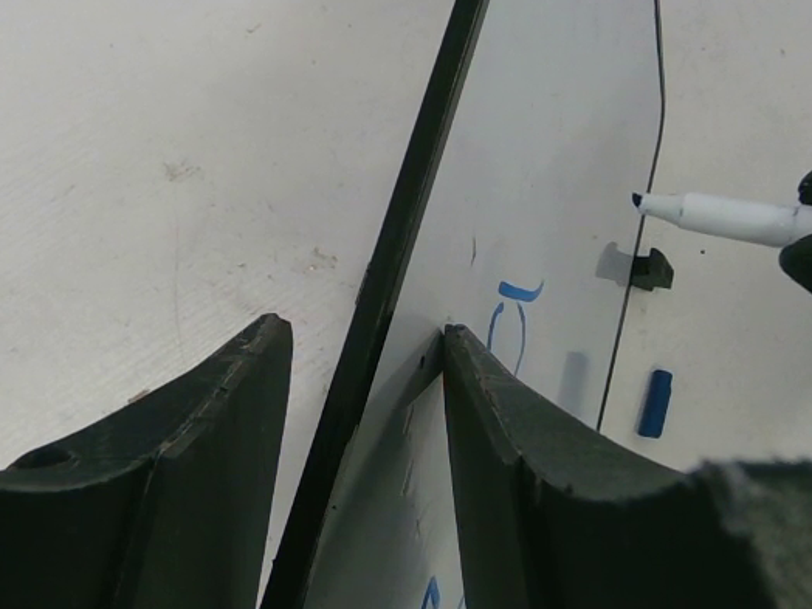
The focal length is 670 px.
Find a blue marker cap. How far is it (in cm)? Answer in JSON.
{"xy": [654, 403], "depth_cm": 40.4}
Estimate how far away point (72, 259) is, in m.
0.373
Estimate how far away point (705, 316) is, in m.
0.427
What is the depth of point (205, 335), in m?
0.375
